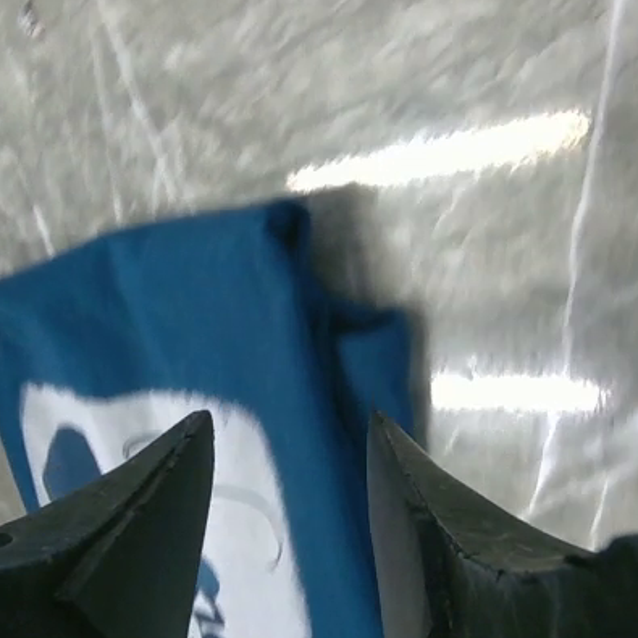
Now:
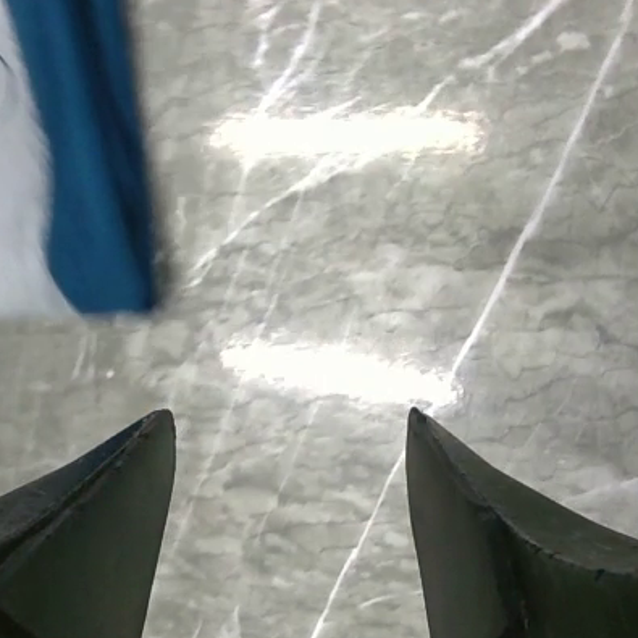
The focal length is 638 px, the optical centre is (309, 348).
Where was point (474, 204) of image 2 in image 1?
out of view
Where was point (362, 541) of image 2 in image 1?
out of view
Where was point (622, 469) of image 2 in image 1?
out of view
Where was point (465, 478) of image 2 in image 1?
on the gripper
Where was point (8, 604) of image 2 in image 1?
on the gripper
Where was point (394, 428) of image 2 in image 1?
out of view
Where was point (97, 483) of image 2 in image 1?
on the gripper
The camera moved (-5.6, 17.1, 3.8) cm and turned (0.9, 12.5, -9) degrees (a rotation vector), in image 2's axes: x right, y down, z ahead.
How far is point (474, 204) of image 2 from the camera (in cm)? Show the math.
In image 1: out of view, so can't triangulate
Estimated depth ≈ 21.3 cm
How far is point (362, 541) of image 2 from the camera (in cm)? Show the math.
In image 1: out of view, so can't triangulate
Estimated depth ≈ 26.2 cm
